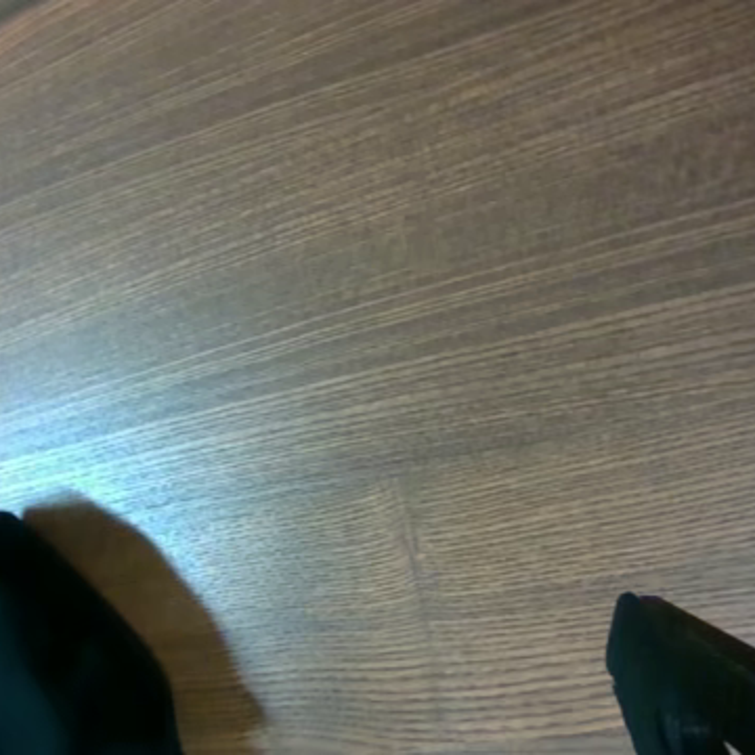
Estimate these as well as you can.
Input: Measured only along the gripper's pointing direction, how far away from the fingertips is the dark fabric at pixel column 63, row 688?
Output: about 12.9 centimeters
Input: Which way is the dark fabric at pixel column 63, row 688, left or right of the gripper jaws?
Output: left
